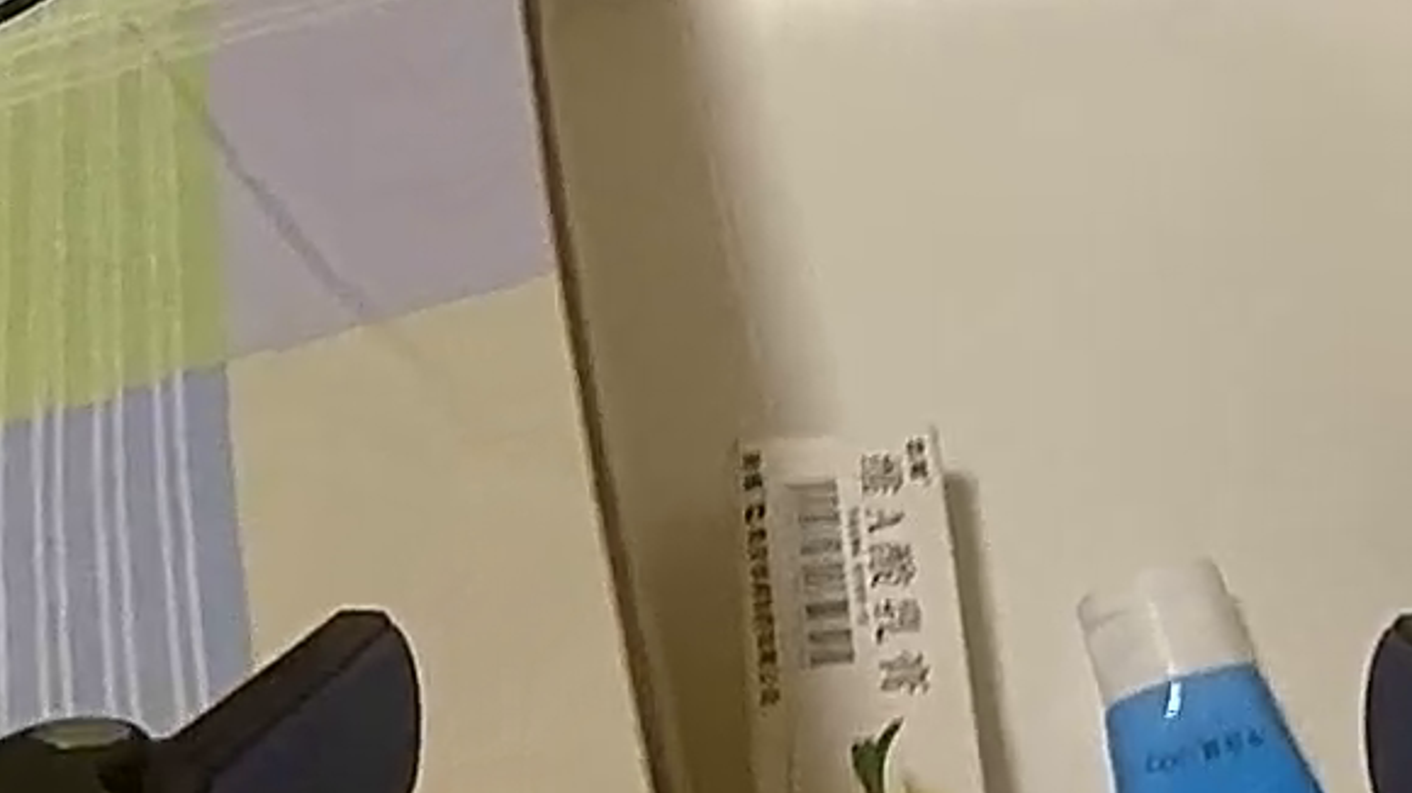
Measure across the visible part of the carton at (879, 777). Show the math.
Real size ≈ 3.5 cm
Edge pixels: (779, 790), (986, 764)
Size in the image = √((986 - 779)² + (790 - 764)²) = 209 px
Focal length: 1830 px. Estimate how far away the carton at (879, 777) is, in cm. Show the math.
Distance from the camera = focal length · real size / size in the image = 1830 · 3.5 / 209 = 30.6 cm
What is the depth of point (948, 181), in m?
0.41
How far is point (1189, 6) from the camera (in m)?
0.45
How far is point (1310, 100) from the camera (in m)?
0.43
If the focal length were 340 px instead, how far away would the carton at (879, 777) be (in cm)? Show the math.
Distance from the camera = focal length · real size / size in the image = 340 · 3.5 / 209 = 5.7 cm
